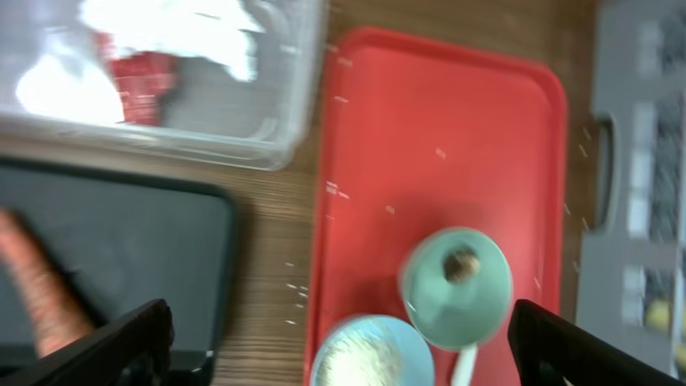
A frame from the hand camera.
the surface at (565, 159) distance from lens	44.0 centimeters
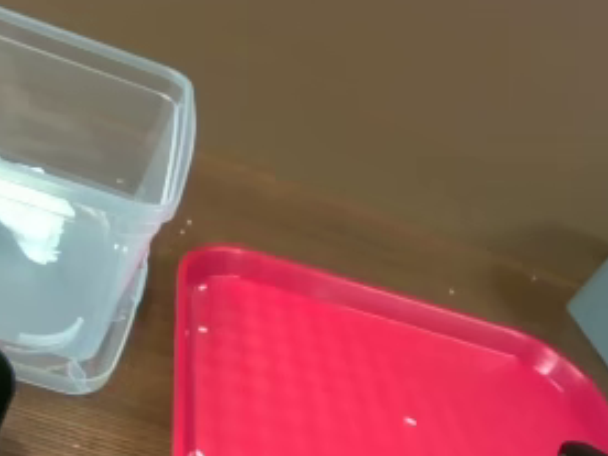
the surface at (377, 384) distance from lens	43.4 centimeters
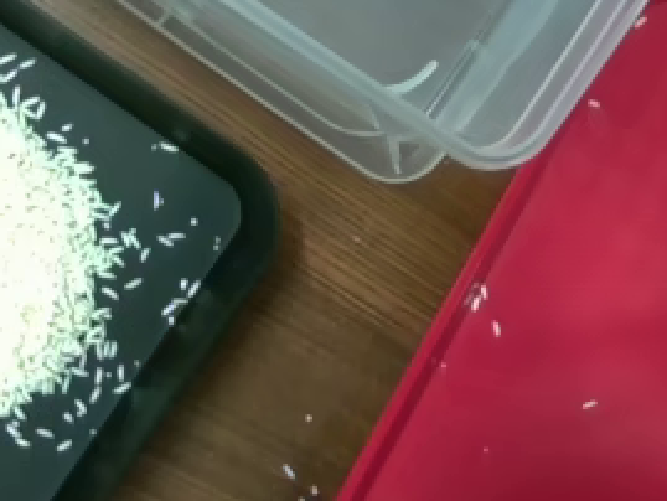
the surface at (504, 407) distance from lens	33.4 centimeters
